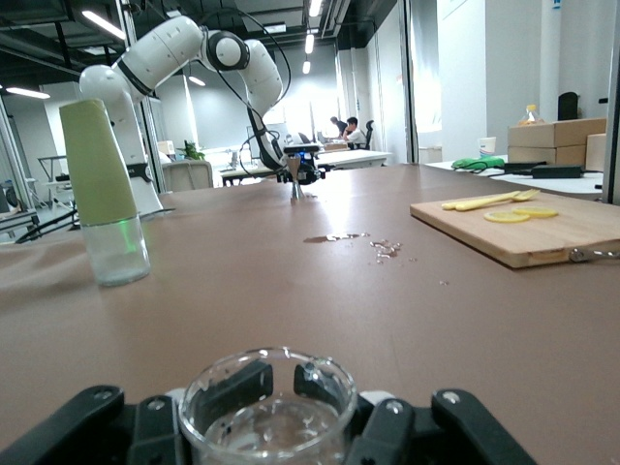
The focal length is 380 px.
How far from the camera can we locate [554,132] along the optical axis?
41.24 inches

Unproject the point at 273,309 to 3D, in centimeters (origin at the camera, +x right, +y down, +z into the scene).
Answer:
(-3.8, 7.3, 36.3)

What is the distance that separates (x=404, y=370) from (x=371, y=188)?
35.09 inches

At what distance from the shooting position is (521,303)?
316mm

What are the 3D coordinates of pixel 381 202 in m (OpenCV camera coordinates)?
(0.156, -0.071, 0.854)

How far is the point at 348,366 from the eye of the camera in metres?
0.258

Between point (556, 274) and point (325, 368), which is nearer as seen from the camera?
point (325, 368)

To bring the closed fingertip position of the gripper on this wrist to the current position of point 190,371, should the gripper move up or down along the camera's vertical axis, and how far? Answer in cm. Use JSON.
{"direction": "down", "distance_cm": 4.1}

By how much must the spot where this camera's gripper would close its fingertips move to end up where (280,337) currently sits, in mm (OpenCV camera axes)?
(-16, 25, 144)

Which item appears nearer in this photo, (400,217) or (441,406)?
(441,406)

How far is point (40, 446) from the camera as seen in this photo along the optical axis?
0.270 ft

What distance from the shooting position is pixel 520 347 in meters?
0.256

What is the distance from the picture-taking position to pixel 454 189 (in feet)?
3.022

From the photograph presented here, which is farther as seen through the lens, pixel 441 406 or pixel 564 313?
pixel 564 313

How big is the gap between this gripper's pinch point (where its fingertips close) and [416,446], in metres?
0.076

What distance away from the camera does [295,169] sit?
1061 mm

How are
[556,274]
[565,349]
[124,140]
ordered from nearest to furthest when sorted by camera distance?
[565,349] < [556,274] < [124,140]

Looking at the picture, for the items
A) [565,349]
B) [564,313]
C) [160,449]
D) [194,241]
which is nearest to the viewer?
[160,449]

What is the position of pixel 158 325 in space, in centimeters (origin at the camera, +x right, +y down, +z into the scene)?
(-14.7, 8.6, 35.5)

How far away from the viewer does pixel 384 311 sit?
1.091ft

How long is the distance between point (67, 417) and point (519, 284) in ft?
1.208

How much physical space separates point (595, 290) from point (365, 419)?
31.1 cm

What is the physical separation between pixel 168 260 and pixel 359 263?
30.3 cm

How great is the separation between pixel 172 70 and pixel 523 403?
3.549ft

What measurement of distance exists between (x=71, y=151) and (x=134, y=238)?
0.425ft

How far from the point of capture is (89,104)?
0.446 metres

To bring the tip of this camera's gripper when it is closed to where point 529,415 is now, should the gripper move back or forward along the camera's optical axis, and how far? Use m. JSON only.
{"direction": "forward", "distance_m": 0.032}
